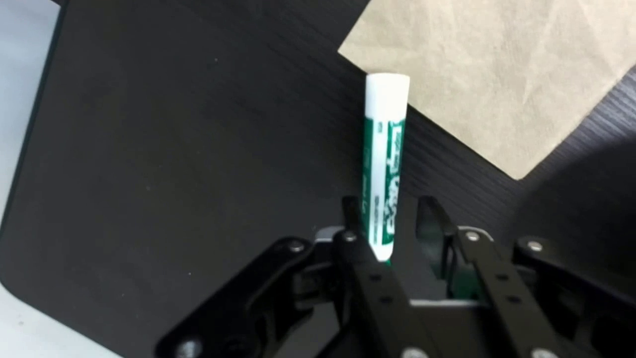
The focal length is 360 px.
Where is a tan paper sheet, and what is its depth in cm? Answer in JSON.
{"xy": [496, 84], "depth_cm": 15.9}
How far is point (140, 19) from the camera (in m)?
0.170
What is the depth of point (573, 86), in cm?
15.5
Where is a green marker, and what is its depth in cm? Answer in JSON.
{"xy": [384, 168], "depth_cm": 15.9}
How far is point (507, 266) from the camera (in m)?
0.102
